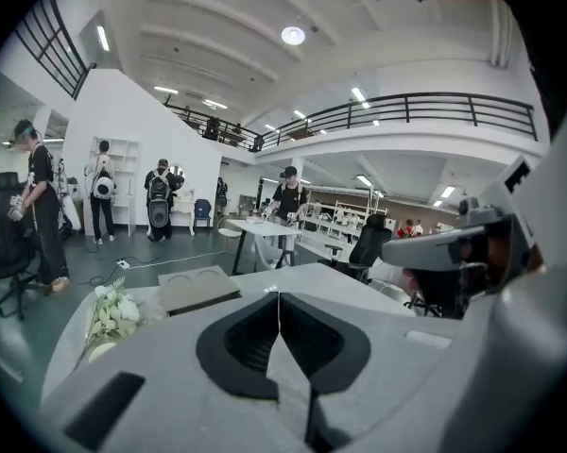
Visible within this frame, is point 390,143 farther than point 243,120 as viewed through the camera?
No

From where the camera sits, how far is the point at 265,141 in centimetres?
608.5

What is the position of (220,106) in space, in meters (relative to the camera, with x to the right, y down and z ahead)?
(-3.319, -6.468, 5.791)

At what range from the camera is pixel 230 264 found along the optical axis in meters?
2.117

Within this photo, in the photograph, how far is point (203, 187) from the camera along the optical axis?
320.6 centimetres

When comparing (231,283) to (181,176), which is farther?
(181,176)

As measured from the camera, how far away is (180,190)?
283.0 centimetres

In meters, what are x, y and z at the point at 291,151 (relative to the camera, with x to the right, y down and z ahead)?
(0.253, -2.260, 3.962)

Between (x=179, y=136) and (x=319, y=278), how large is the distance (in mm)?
3844

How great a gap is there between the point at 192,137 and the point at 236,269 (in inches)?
124.88

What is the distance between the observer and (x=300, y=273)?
0.756 meters

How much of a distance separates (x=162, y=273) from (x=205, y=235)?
1752 millimetres

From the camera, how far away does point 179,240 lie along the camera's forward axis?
98.39 inches

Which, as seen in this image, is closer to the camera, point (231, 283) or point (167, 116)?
point (231, 283)

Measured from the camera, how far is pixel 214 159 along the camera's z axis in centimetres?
317.0

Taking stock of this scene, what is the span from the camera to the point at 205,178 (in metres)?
3.183

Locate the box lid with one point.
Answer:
(197, 289)

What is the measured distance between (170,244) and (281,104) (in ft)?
20.494
